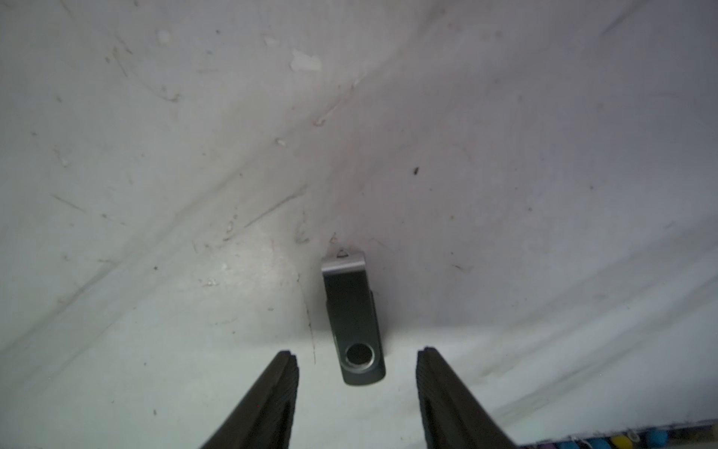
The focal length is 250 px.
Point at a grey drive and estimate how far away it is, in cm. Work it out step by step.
Location: (354, 311)
Opposite edges: (340, 249), (365, 385)
Size in pixels = sqrt((365 - 340)**2 + (385 - 249)**2) = 138 px
Real size ~ 5.6 cm
Depth = focal length * real size / size in pixels = 250 * 5.6 / 138 = 10.1 cm
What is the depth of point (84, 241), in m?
0.097
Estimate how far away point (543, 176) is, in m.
0.091
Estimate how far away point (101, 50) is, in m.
0.078
